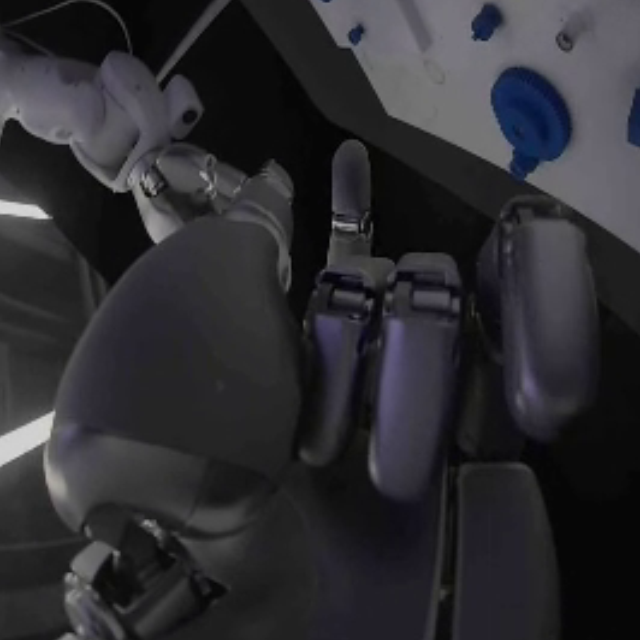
(1) How far away from the viewer does the surface at <395, 70> sit? A rough figure will do. Say it as you would aloud.
Solution: thirty-one centimetres
(2) Looking at this photo, is the surface at <321, 25> farther from the camera than the surface at <542, 15>? (yes/no)
Solution: yes
(3) What's the distance to the surface at <292, 6> from the camera position? A rough figure will do. Say it as you would aloud.
Solution: thirty-nine centimetres
